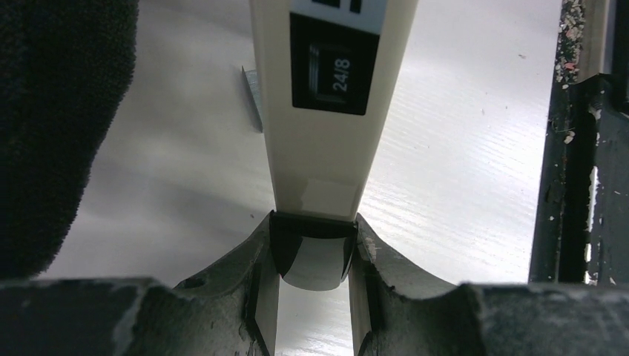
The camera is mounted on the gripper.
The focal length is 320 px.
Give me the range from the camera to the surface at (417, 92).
around 0.201 meters

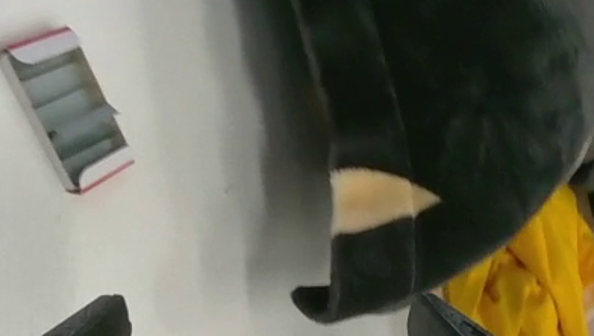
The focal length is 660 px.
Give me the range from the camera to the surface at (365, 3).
around 0.375 meters

